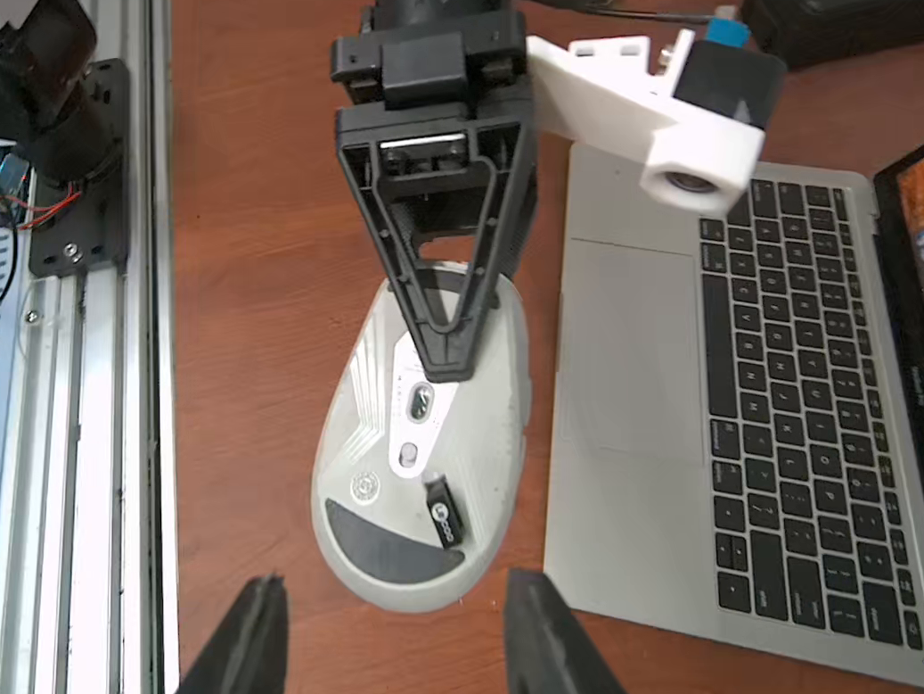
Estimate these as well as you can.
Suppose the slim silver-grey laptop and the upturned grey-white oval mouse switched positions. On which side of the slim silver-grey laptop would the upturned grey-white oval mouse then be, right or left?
right
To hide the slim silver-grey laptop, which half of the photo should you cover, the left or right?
right
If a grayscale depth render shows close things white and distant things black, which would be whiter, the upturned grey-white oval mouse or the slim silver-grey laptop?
the upturned grey-white oval mouse
